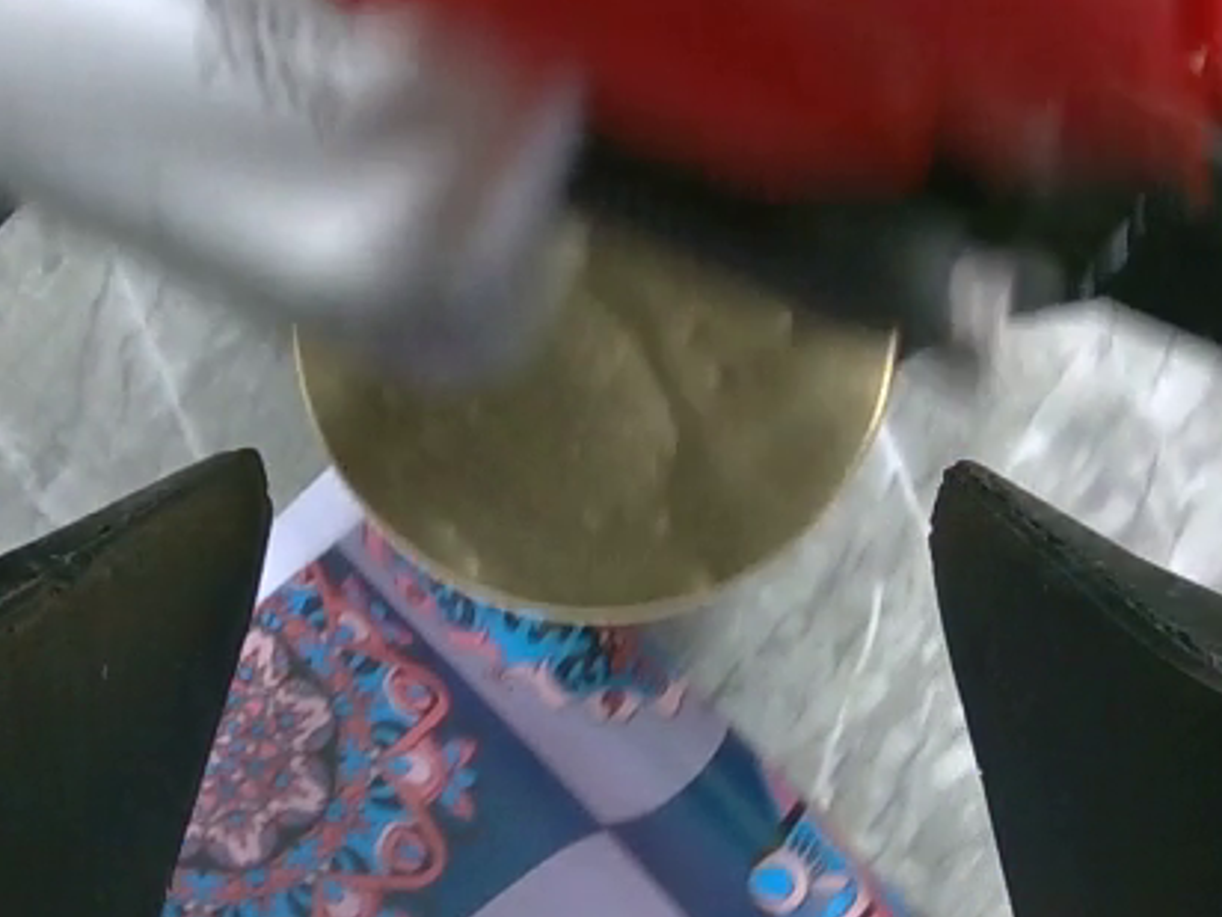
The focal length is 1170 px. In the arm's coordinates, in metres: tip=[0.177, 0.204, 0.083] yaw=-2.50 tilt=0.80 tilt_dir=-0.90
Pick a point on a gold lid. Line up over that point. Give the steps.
Gold lid: pixel (689, 419)
Going straight down, the gripper lands at: (620, 409)
Offset right in the image ≈ 0.012 m
Offset up in the image ≈ 0.008 m
Image right, in the arm's axes = (cos(yaw), sin(yaw)) = (cos(-2.50), sin(-2.50)) = (-0.801, -0.598)
Image up, in the arm's axes = (-sin(yaw), cos(yaw)) = (0.598, -0.801)
Move = offset right * image right + offset up * image up = 0.012 * (-0.801, -0.598) + 0.008 * (0.598, -0.801) = (-0.005, -0.014) m
Target = tip + move = (0.177, 0.204) + (-0.005, -0.014) = (0.172, 0.190) m
Distance to move = sqrt((-0.005)^2 + (-0.014)^2) = 0.015 m
Lined up already (within 0.02 m)? 0.015 < 0.02, so yes
